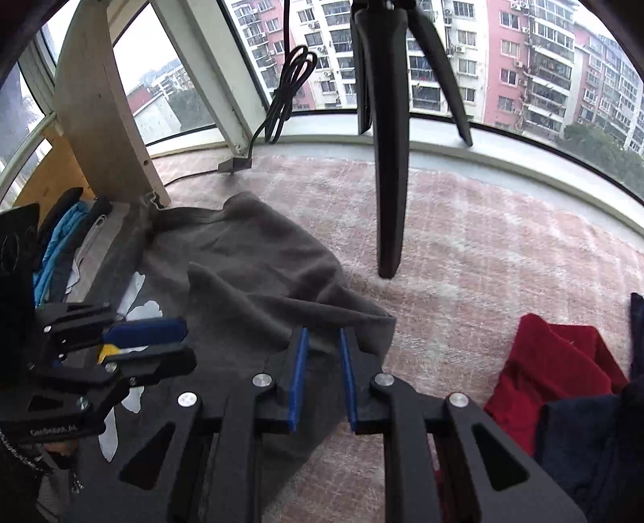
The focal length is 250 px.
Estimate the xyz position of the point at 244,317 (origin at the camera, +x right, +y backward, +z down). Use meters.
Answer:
(-0.053, -0.159, 0.033)

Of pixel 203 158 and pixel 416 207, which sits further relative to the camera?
pixel 203 158

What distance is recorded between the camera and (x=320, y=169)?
0.232 metres

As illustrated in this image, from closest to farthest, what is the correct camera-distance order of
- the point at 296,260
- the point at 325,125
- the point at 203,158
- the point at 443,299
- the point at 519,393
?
the point at 519,393
the point at 443,299
the point at 296,260
the point at 325,125
the point at 203,158

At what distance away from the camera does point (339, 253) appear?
0.574 feet

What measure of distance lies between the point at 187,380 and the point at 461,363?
18.3 centimetres

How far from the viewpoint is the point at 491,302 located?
0.130 metres

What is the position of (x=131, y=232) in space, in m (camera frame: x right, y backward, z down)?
(-0.240, -0.239, -0.045)

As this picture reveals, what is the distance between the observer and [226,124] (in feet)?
0.918

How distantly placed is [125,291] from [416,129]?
1.209ft

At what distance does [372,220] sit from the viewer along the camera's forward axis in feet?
0.603

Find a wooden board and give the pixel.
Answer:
(101, 121)

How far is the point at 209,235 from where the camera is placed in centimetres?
21.6

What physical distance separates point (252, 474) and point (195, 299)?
0.542 ft

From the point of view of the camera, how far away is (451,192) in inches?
7.14

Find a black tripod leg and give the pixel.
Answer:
(389,181)

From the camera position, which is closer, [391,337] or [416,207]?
[391,337]

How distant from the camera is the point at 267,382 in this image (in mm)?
73

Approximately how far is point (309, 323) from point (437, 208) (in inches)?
5.12

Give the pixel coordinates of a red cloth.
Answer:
[555,362]

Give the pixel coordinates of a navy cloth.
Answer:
(583, 443)
